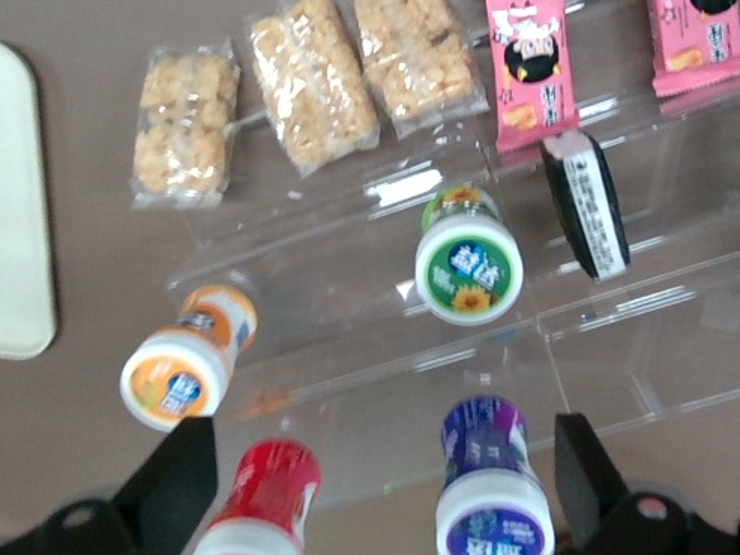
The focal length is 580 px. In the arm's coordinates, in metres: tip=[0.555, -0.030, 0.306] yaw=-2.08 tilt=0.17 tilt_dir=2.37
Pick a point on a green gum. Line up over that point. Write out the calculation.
Green gum: pixel (469, 263)
Spot straight below the gripper: (422, 238)
Offset right in the image ≈ 0.024 m
Offset up in the image ≈ -0.011 m
Image right, in the arm's axes = (cos(yaw), sin(yaw)) = (cos(-2.08), sin(-2.08)) = (-0.487, -0.873)
Image up, in the arm's axes = (-sin(yaw), cos(yaw)) = (0.873, -0.487)
Move = offset right × image right + offset up × image up = 0.024 × (-0.487, -0.873) + (-0.011) × (0.873, -0.487) = (-0.021, -0.016) m
New position = tip + move = (0.555, -0.030) + (-0.021, -0.016) = (0.534, -0.046) m
Distance to move = √((-0.021)² + (-0.016)²) = 0.026 m
Lined up before the move (within 0.02 m)? 0.026 ≥ 0.02, so no
